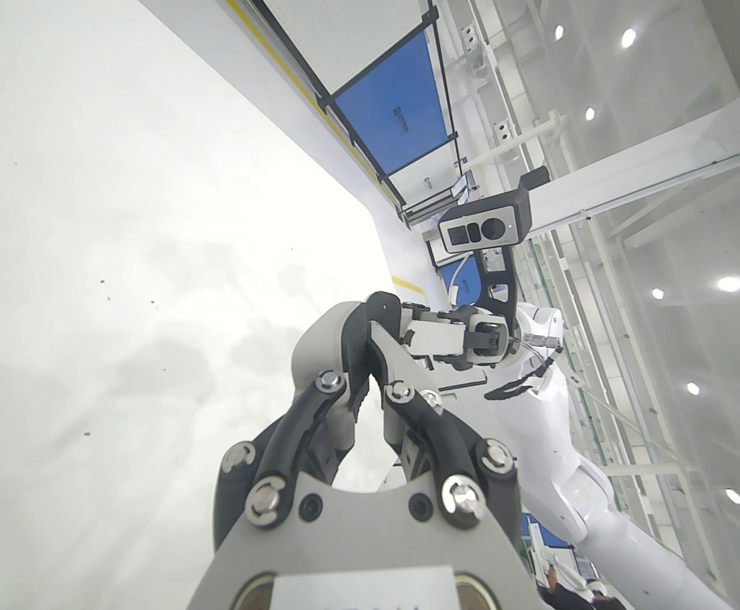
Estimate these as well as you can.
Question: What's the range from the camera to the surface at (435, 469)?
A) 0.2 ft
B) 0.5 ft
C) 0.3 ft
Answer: A) 0.2 ft

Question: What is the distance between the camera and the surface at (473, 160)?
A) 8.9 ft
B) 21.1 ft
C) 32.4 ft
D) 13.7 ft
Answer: D) 13.7 ft

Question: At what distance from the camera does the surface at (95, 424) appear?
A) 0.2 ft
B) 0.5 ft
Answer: B) 0.5 ft

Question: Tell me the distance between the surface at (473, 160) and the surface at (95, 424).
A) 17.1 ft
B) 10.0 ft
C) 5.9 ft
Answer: A) 17.1 ft

